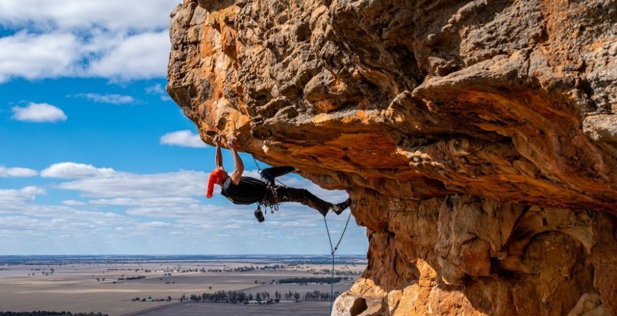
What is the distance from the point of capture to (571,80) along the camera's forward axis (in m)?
4.13

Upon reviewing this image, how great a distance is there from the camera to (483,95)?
15.8 feet

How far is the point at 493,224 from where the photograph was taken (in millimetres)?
7981

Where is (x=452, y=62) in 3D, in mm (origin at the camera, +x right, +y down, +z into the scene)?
(1209, -803, 4903)

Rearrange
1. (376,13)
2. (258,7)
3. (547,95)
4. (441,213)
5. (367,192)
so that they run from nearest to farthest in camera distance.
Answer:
(547,95), (376,13), (258,7), (441,213), (367,192)

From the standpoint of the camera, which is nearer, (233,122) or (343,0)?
(343,0)

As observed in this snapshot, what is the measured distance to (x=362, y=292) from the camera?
11491 millimetres

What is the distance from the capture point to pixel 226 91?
905 cm

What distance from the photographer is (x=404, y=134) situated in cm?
664

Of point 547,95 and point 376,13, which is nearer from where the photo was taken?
point 547,95

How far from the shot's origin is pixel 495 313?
8346mm

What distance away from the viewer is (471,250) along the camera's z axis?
26.8 ft

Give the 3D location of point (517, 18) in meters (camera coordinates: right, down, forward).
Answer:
(1.57, -1.05, 4.41)

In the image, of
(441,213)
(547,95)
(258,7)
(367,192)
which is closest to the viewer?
(547,95)

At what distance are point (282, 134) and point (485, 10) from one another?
4.04 meters

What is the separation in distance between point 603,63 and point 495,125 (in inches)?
56.7

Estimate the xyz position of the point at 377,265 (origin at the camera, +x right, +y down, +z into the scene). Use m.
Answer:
(1.40, 2.18, 11.70)

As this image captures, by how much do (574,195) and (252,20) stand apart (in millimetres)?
4474

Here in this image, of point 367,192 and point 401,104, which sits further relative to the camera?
point 367,192

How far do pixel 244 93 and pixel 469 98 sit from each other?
414 centimetres

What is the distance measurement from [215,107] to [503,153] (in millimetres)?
5335

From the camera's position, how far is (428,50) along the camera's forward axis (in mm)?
5069

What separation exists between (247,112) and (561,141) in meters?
5.03
